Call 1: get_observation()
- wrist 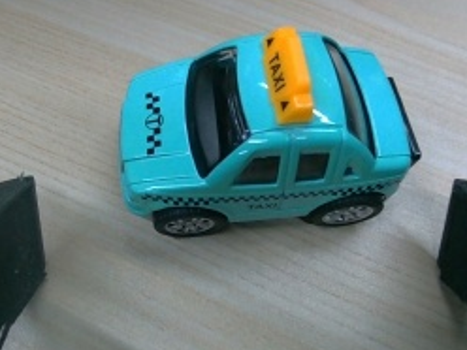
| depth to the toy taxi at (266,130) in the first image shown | 77 millimeters. |
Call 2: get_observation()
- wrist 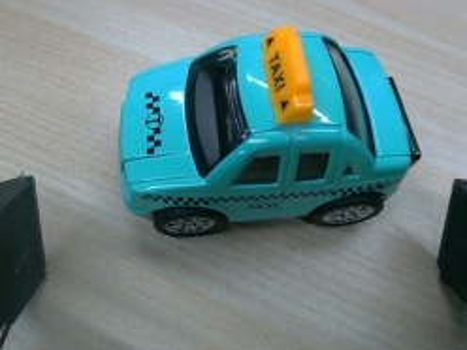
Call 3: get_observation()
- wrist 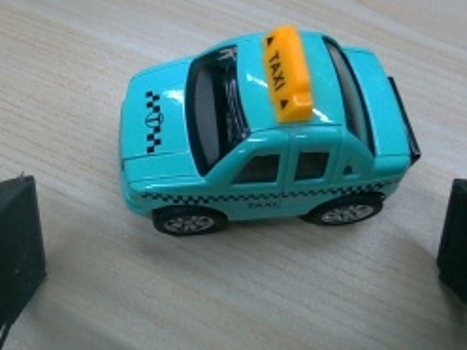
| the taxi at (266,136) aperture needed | 40 millimeters. |
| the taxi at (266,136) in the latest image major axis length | 62 millimeters. |
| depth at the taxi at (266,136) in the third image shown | 76 millimeters. |
